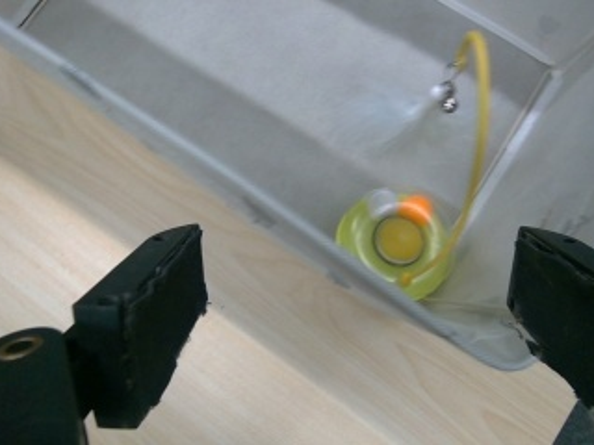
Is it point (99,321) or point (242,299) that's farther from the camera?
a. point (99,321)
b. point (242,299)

b

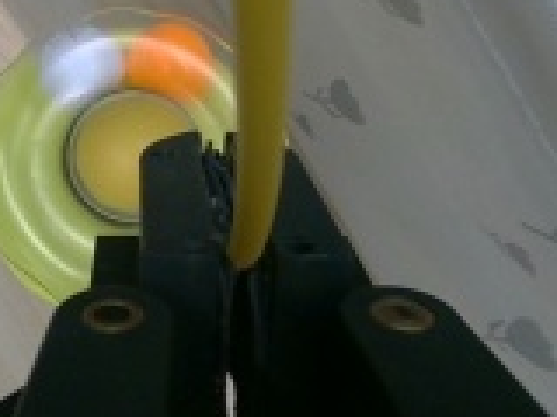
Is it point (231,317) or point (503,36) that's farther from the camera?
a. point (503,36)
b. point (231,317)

a

